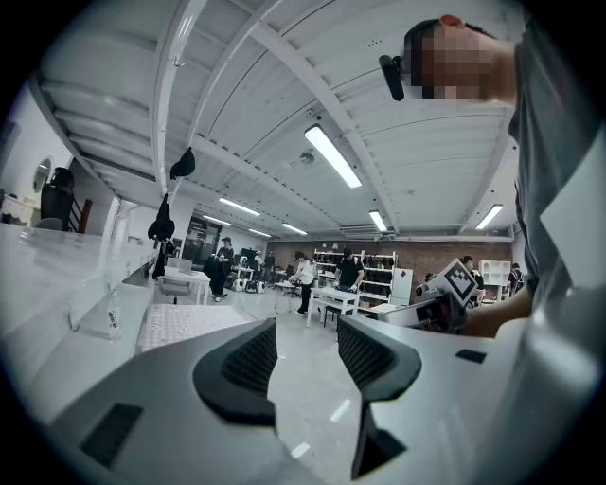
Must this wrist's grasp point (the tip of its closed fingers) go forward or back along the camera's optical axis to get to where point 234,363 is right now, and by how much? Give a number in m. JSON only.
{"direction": "back", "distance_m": 0.052}

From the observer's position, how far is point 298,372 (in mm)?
1275

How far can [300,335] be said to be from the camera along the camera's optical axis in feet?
7.232

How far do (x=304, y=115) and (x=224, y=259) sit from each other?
3141 mm

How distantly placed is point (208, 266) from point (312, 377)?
3.024 meters

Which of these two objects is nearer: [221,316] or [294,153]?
[221,316]

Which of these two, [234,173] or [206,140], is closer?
[206,140]

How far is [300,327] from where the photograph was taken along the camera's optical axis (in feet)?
8.338

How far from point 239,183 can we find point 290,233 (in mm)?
2661

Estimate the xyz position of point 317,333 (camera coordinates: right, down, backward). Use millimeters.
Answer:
(238, 1640, -2366)

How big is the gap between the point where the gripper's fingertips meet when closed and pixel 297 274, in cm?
333.5

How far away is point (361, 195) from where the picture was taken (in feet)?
9.795

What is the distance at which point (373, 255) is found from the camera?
4.397 metres

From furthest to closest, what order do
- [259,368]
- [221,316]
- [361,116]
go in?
[361,116] > [221,316] > [259,368]

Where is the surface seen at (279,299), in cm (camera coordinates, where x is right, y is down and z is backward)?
(-77.2, 172.1, -424.1)

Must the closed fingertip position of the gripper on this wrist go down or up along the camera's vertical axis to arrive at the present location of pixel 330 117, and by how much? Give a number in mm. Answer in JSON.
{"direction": "up", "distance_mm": 1608}

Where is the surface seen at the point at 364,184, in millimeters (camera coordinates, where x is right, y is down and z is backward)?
(1176, -1197, -2592)

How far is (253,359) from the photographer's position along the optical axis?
7.1 centimetres

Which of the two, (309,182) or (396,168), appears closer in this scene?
(396,168)

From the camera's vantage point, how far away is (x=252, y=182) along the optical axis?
3.157 meters

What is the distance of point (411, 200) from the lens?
2602mm

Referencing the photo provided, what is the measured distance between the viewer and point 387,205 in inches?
109.52

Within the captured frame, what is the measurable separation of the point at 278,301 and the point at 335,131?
4222 mm

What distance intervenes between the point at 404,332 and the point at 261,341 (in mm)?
89

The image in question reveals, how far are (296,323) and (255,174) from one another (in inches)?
123.28

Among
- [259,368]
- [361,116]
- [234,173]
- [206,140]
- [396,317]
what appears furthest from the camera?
[234,173]

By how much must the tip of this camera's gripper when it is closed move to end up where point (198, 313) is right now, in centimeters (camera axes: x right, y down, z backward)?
(-82.1, 47.2, -77.5)
